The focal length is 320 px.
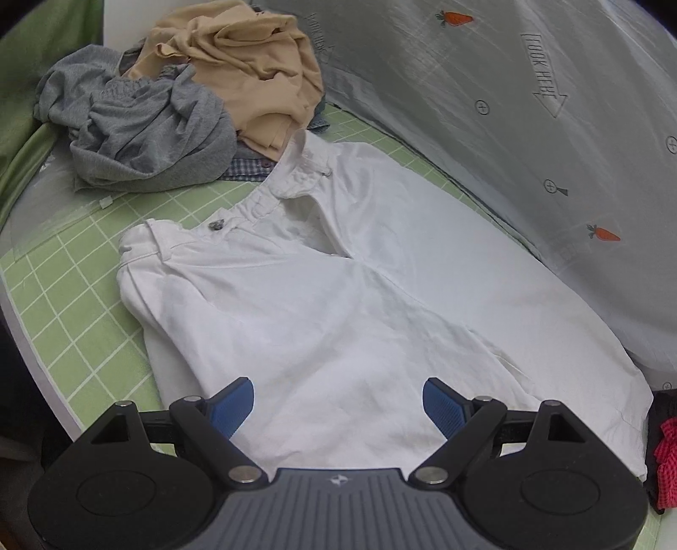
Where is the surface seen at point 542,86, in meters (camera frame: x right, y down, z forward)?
(0.326, -0.351, 0.325)

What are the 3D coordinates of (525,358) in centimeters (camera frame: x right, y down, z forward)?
(26.4, 7.3, 38.1)

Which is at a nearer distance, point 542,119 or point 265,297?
point 265,297

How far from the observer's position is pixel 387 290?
29.3cm

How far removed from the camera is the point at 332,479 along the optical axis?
0.192 feet

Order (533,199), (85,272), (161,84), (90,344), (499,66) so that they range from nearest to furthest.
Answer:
(90,344)
(85,272)
(161,84)
(499,66)
(533,199)

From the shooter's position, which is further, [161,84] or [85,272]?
[161,84]

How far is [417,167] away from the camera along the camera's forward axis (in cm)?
53.6

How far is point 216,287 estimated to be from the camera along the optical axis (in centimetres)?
23.9

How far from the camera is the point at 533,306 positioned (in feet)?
1.467

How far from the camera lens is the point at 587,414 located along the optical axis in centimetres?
37.8

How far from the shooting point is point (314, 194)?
0.341m

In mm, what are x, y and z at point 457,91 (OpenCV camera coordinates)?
(218, -393, 443)

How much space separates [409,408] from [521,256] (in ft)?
1.352

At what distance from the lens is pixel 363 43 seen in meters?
0.474

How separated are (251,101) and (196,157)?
0.377ft

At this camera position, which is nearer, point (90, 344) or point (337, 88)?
point (90, 344)

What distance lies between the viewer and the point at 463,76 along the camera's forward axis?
0.415 metres

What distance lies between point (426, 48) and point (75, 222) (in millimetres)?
615

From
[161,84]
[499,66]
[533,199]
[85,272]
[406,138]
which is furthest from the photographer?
[406,138]

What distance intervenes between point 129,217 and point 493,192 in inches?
23.88

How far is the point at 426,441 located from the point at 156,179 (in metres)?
0.400

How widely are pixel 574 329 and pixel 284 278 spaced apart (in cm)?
53.9
